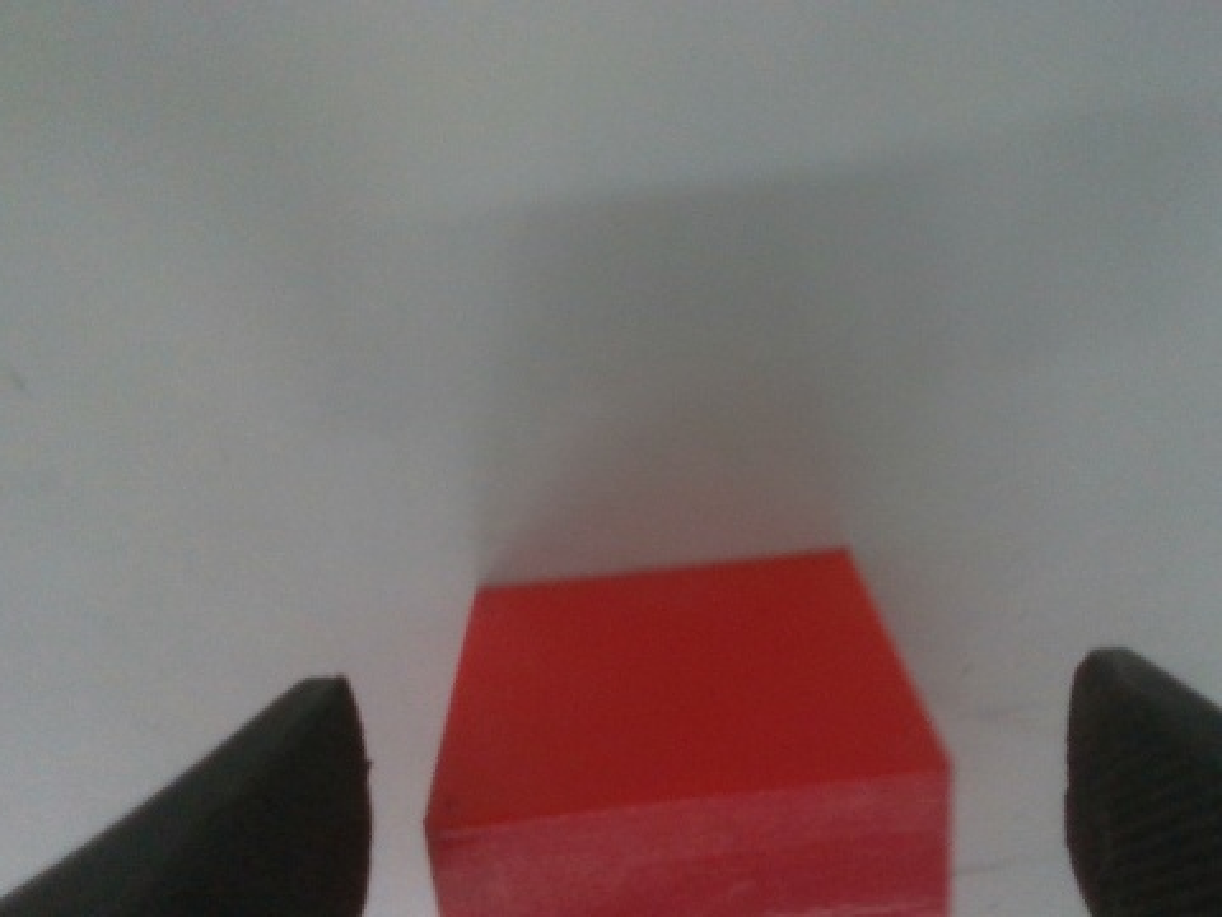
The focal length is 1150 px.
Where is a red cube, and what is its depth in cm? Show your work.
Location: (683, 704)
Edges: (444, 732), (935, 732)
Size in pixels = 935 − 444 = 491 px
Real size ≈ 4.9 cm
Depth = focal length × real size ÷ size in pixels = 1150 × 4.9 ÷ 491 = 11.5 cm
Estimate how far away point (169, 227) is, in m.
0.13
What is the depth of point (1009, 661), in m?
0.16
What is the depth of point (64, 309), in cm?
12.8
